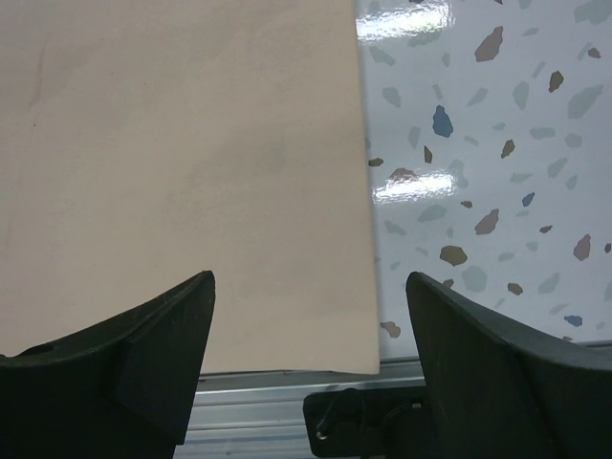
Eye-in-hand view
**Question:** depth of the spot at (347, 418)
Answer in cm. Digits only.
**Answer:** 34.0

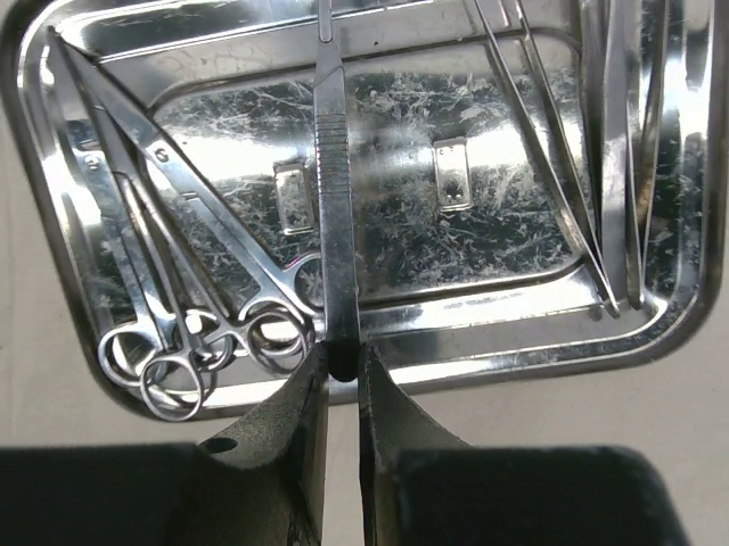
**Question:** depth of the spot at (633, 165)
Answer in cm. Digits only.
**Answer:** 15.9

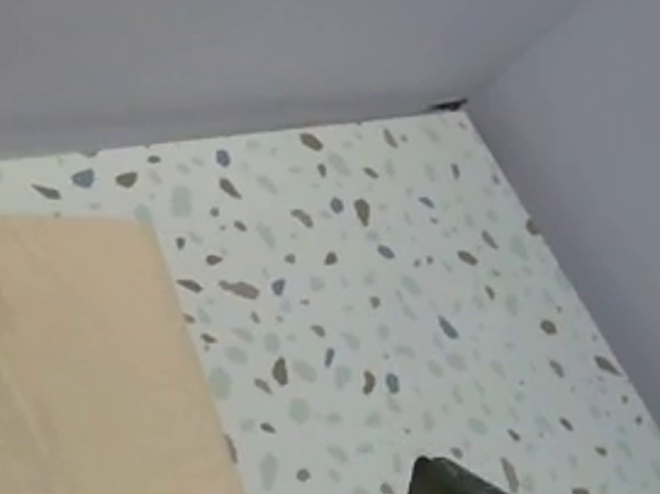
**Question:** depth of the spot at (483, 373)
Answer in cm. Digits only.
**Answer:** 73.2

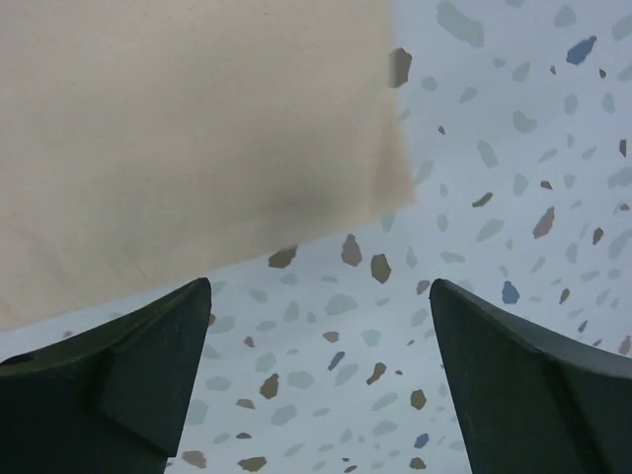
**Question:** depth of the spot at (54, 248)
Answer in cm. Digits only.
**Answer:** 18.8

